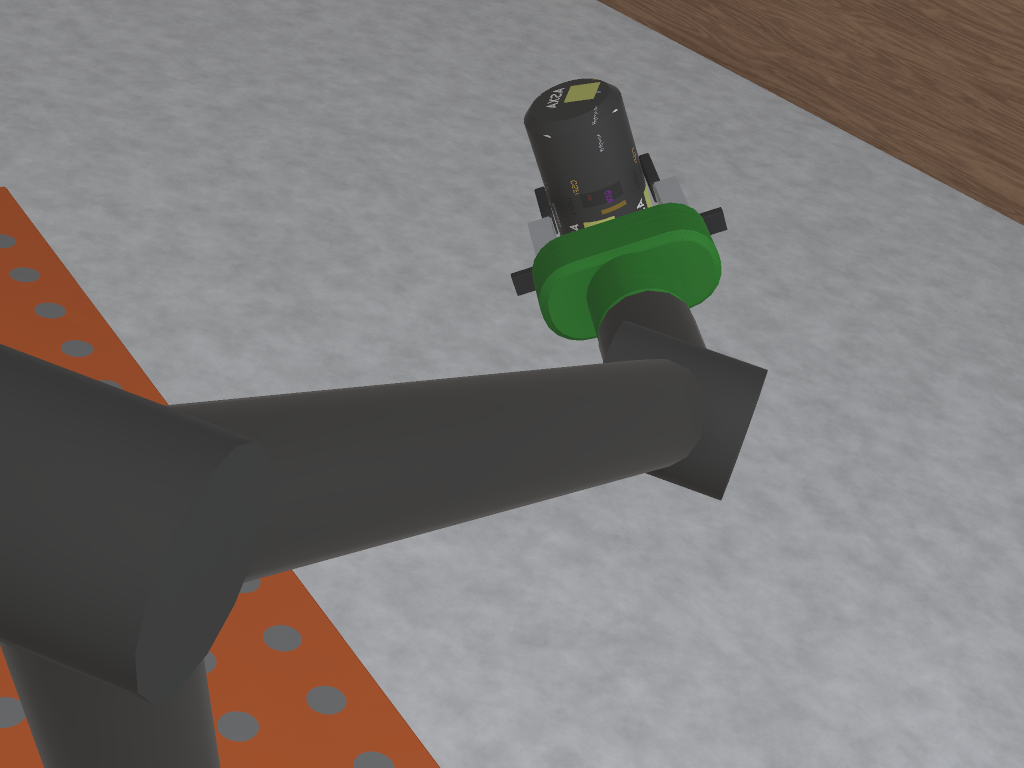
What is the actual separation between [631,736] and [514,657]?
194 mm

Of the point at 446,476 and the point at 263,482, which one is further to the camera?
the point at 446,476

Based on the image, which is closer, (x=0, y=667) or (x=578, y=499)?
(x=0, y=667)

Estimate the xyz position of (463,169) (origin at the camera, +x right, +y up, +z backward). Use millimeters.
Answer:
(-107, 474, -3441)

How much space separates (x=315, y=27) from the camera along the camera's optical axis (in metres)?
4.00

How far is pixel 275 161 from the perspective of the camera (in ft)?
10.73

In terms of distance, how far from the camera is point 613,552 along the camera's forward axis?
92.85 inches

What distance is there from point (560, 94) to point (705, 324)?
2.14m

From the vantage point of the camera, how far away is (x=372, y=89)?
372.4cm

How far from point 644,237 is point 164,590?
53.3 cm

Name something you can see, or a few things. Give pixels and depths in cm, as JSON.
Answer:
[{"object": "jar", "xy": [586, 154], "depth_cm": 92.8}]

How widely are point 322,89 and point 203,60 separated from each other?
0.29 m

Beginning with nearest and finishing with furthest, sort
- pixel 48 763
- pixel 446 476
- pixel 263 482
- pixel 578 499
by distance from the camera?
pixel 263 482, pixel 48 763, pixel 446 476, pixel 578 499

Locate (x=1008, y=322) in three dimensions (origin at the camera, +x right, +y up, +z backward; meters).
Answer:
(1.072, 0.133, -3.364)

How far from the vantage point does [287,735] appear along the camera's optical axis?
2.841 feet

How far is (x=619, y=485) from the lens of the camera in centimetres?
251.5

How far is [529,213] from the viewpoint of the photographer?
3.32 m

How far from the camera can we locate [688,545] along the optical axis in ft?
7.92
